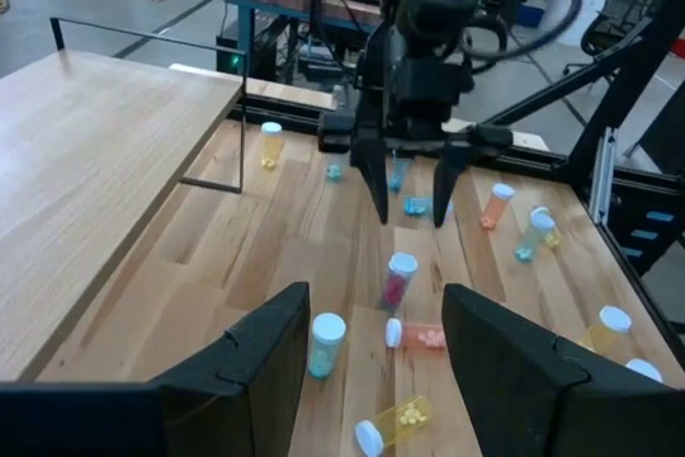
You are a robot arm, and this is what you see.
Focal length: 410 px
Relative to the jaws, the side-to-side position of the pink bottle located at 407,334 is 5 cm to the right.
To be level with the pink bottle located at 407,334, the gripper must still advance 25 cm.
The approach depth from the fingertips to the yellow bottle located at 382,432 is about 16 cm.
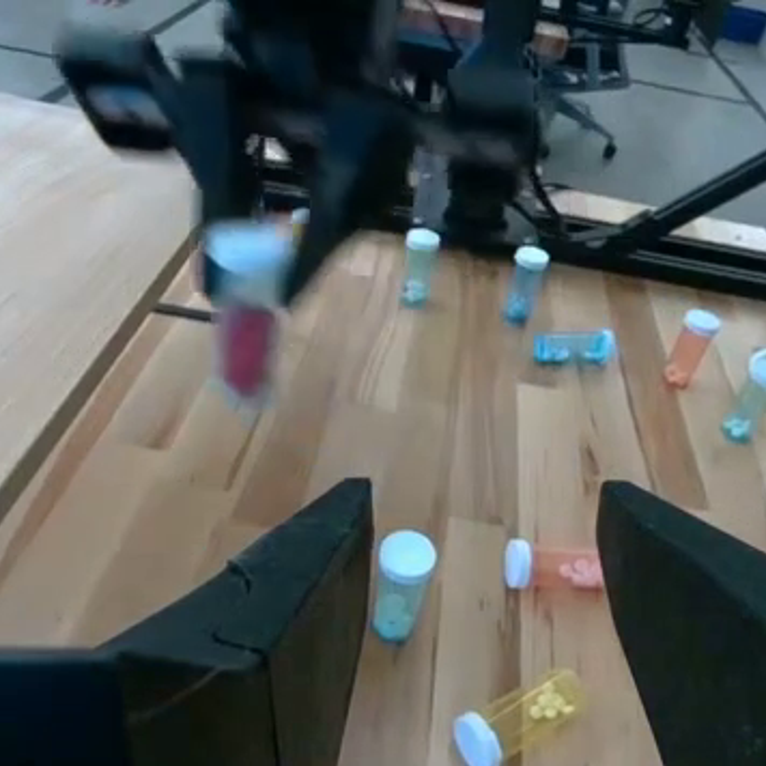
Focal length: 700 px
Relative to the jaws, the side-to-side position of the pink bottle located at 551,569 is 6 cm to the right.
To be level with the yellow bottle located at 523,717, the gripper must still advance 17 cm.
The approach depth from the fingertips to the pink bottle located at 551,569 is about 25 cm.
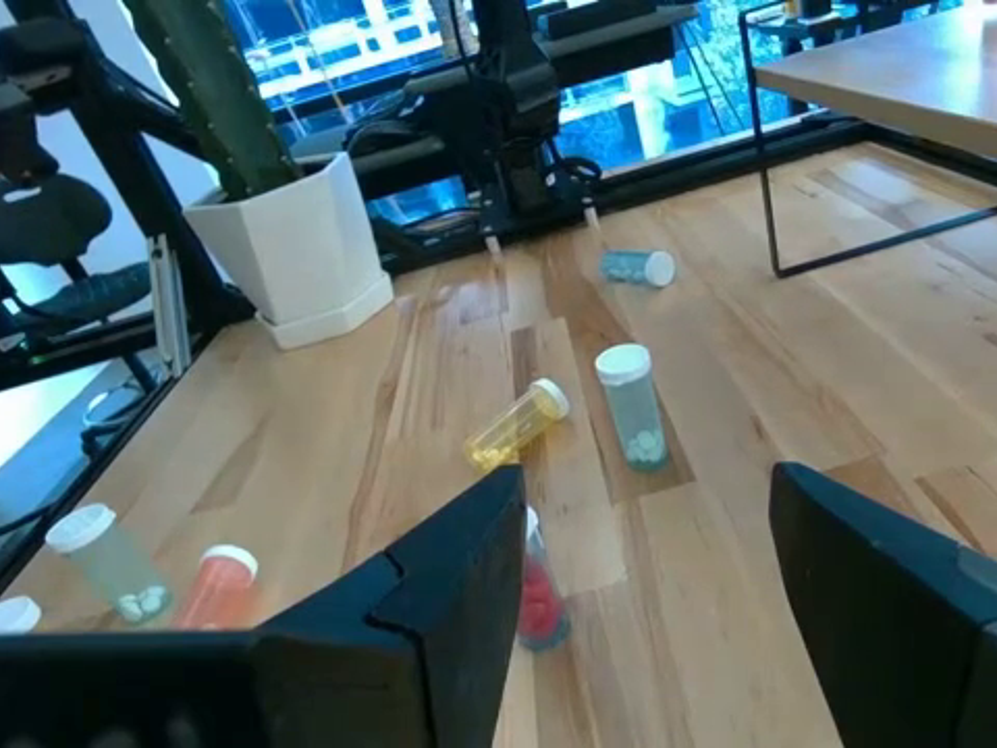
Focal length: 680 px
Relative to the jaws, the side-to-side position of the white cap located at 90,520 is 25 cm to the left.
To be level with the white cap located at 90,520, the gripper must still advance 18 cm.
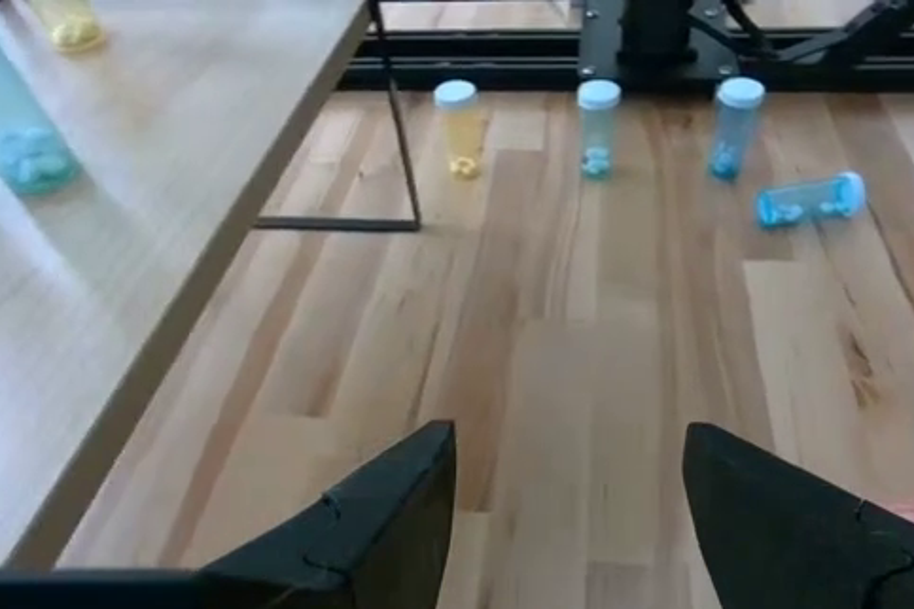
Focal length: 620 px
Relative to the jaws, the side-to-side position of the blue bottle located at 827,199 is 18 cm to the right.
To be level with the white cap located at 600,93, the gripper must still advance 33 cm.
